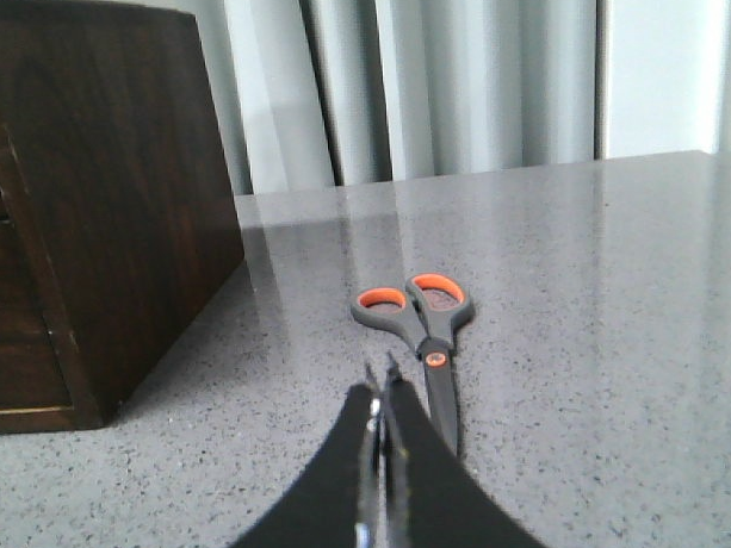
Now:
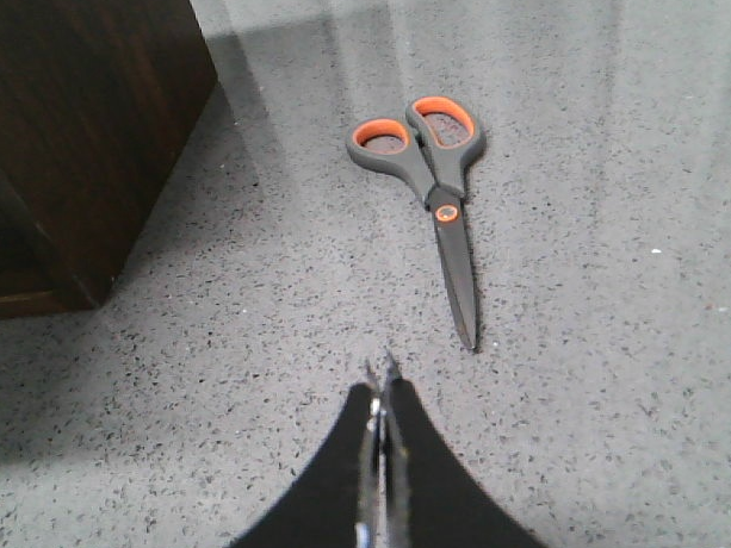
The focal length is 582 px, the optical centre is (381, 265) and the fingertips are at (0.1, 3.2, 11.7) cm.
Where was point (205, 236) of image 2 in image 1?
[212, 373]
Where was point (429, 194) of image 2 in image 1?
[421, 344]
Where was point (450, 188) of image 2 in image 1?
[440, 341]
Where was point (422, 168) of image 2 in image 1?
[416, 323]
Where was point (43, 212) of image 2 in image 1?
[79, 325]
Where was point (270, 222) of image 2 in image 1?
[274, 363]
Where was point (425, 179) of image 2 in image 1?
[418, 332]
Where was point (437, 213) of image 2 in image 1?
[427, 359]
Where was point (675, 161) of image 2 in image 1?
[642, 333]
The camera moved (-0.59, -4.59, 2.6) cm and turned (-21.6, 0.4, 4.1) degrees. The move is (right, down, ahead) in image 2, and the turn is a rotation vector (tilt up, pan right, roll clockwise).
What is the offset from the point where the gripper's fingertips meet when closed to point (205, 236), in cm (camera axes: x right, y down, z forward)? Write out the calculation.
In image 1: (212, 373)
Lens distortion: small
Without the rotation = (212, 373) rotated by (21.6, -0.4, -4.1) degrees = (208, 163)
Disparity in y = 163 − 236 = -73 px
Pixels from centre = 163 − 265 = -102 px
Depth = (focal length × move down − pixels from centre × move ahead) / disparity = (582 × (-4.59) − (-102) × 2.6) / (-73) = (-2671.38 − (-265.2)) / (-73) = -2406.18 / (-73) = 33.0 cm
Right of the camera = (x − centre x) × depth / focal length = (205 − 381) × 33.0 / 582 = -10.0 cm
Down from the camera = (y − centre y) × depth / focal length = (236 − 265) × 33.0 / 582 = -1.6 cm
Offset = (right, down, depth) − fingertips = (-10.0, -1.6, 33.0) − (0.1, 3.2, 11.7) = (-10.1, -4.8, 21.3) cm
Between the fingers? no
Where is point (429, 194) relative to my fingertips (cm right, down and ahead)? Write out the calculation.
In image 1: (421, 344)
Lens distortion: small
Without the rotation = (421, 344) rotated by (21.6, -0.4, -4.1) degrees = (415, 118)
Disparity in y = 118 − 194 = -76 px
Pixels from centre = 118 − 265 = -147 px
Depth = (focal length × move down − pixels from centre × move ahead) / disparity = (582 × (-4.59) − (-147) × 2.6) / (-76) = (-2671.38 − (-382.2)) / (-76) = -2289.18 / (-76) = 30.1 cm
Right of the camera = (x − centre x) × depth / focal length = (429 − 381) × 30.1 / 582 = 2.5 cm
Down from the camera = (y − centre y) × depth / focal length = (194 − 265) × 30.1 / 582 = -3.7 cm
Offset = (right, down, depth) − fingertips = (2.5, -3.7, 30.1) − (0.1, 3.2, 11.7) = (2.4, -6.9, 18.4) cm
Between the fingers? no
